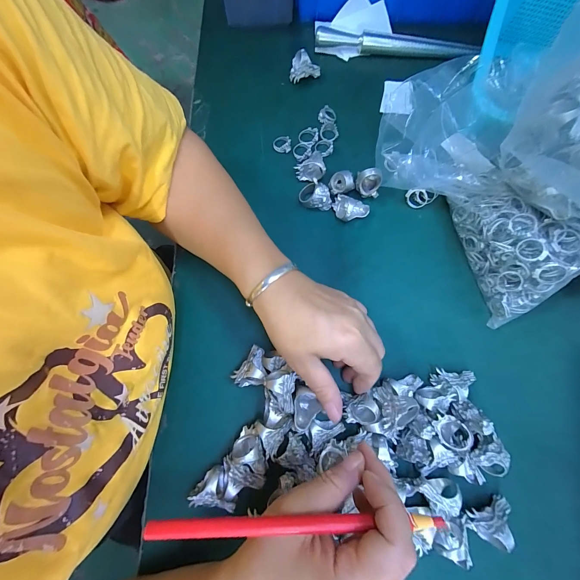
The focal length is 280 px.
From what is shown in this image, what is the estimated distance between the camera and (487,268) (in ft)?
0.937

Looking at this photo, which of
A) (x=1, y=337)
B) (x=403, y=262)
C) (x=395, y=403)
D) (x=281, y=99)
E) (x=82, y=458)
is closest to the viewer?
(x=1, y=337)

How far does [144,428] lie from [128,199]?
0.174m

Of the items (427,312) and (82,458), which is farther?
(427,312)

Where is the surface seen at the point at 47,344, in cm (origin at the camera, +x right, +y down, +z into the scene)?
(-12.2, 2.7, 14.0)

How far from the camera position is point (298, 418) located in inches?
9.63

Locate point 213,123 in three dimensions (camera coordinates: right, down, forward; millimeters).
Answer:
(-97, -211, 354)

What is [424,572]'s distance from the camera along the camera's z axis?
0.240 m

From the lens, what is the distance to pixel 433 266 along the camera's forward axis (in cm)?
30.7

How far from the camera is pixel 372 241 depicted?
1.019 ft

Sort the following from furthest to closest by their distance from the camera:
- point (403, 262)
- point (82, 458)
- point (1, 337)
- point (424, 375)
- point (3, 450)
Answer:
point (403, 262), point (424, 375), point (82, 458), point (3, 450), point (1, 337)

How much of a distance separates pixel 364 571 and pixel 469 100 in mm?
379

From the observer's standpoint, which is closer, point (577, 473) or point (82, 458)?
point (82, 458)

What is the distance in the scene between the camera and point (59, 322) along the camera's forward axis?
141 millimetres

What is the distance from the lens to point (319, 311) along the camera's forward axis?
210 millimetres

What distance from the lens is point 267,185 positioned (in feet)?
1.080

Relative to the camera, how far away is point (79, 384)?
0.174 meters

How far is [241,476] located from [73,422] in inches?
5.36

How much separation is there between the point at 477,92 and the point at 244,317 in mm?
320

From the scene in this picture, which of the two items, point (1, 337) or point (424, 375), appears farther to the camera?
point (424, 375)

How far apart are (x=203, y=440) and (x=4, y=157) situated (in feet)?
0.804

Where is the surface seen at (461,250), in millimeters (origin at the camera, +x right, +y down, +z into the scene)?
(192, -44, 312)

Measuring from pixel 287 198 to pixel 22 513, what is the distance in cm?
31.4
